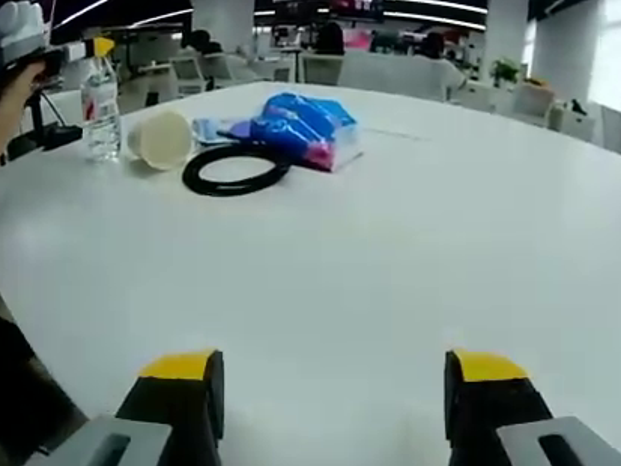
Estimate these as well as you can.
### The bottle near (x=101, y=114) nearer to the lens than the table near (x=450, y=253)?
no

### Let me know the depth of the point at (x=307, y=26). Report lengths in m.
approximately 3.323 m

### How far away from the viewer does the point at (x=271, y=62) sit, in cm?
approximately 363.1 cm

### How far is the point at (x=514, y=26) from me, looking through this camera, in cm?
approximately 391.6 cm

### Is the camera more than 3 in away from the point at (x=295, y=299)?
yes

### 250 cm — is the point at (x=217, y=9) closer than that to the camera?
no

